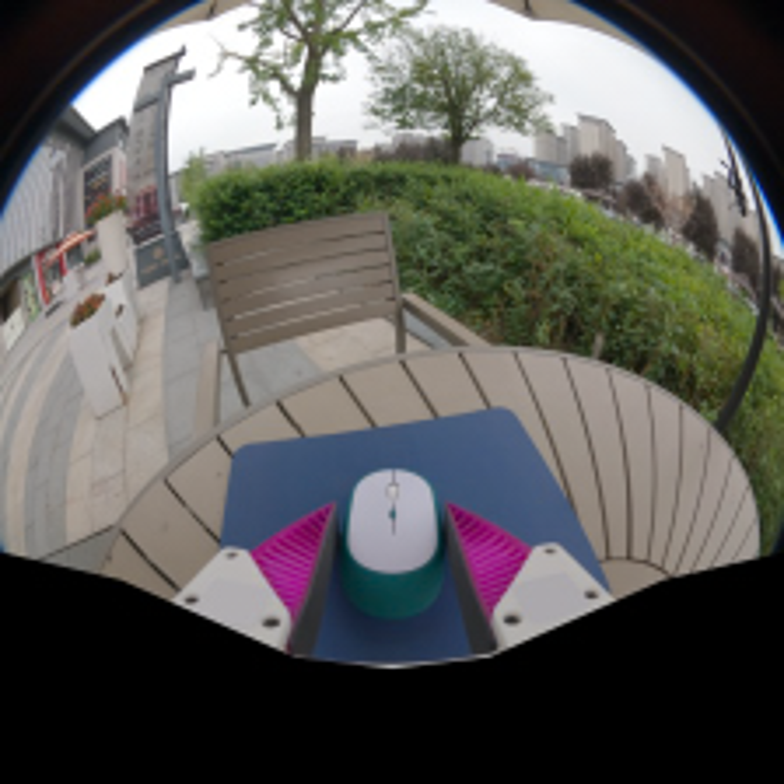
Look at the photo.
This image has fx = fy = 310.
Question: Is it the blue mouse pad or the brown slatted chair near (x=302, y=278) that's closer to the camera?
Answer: the blue mouse pad

